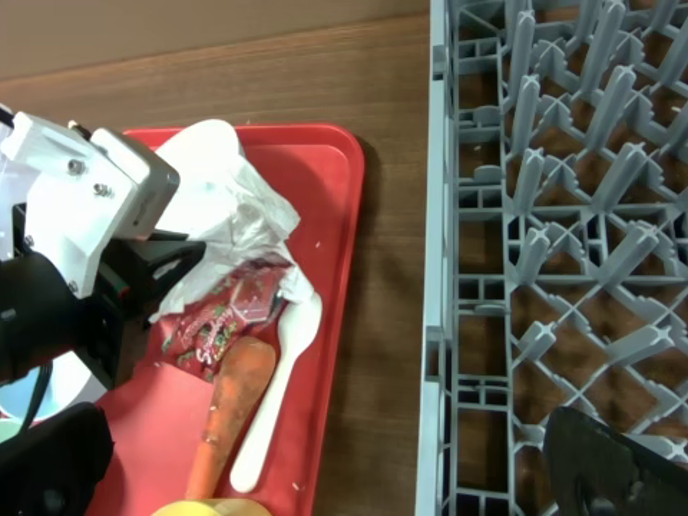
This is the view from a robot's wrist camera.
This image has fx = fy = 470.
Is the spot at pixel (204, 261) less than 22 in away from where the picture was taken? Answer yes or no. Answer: yes
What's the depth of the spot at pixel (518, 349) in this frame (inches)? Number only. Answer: 12.5
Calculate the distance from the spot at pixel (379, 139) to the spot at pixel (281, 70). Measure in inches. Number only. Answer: 5.5
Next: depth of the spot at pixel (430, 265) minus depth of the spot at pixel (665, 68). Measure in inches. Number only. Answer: -3.4
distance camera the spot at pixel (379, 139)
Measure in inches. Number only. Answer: 16.4
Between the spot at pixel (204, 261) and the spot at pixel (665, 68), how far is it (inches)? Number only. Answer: 14.2
